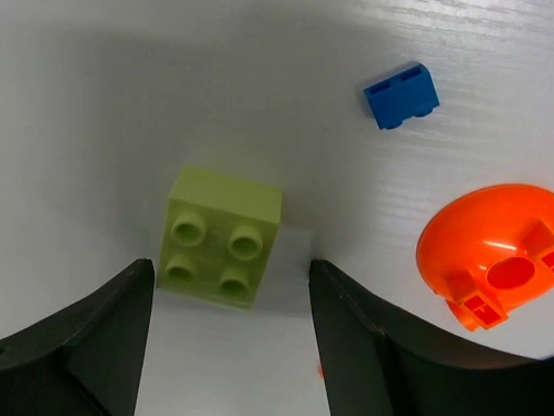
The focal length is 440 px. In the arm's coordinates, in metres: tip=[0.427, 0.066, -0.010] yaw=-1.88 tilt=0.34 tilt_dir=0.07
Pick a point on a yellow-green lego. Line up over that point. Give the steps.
Yellow-green lego: pixel (221, 227)
Spot straight below the gripper: (230, 268)
Offset right in the picture ≈ 0.000 m
Offset up in the picture ≈ 0.026 m
Picture right, in the arm's axes = (cos(yaw), sin(yaw)) = (cos(-1.88), sin(-1.88)) = (-0.304, -0.953)
Picture up, in the arm's axes = (-sin(yaw), cos(yaw)) = (0.953, -0.304)
Move = offset right × picture right + offset up × picture up = 0.000 × (-0.304, -0.953) + 0.026 × (0.953, -0.304) = (0.025, -0.008) m
New position = tip + move = (0.427, 0.066) + (0.025, -0.008) = (0.452, 0.058) m
Length of the move = √(0.025² + (-0.008)²) = 0.026 m
Lined up already (within 0.02 m)? 0.026 ≥ 0.02, so no
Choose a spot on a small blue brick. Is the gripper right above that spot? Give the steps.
Small blue brick: pixel (404, 96)
Spot straight below the gripper: (230, 268)
Offset right in the picture ≈ 0.046 m
Offset up in the picture ≈ 0.062 m
Picture right, in the arm's axes = (cos(yaw), sin(yaw)) = (cos(-1.88), sin(-1.88)) = (-0.304, -0.953)
Picture up, in the arm's axes = (-sin(yaw), cos(yaw)) = (0.953, -0.304)
Move = offset right × picture right + offset up × picture up = 0.046 × (-0.304, -0.953) + 0.062 × (0.953, -0.304) = (0.045, -0.063) m
New position = tip + move = (0.427, 0.066) + (0.045, -0.063) = (0.472, 0.003) m
Length of the move = √(0.045² + (-0.063)²) = 0.077 m
Lined up (within 0.02 m)? 0.077 ≥ 0.02, so no
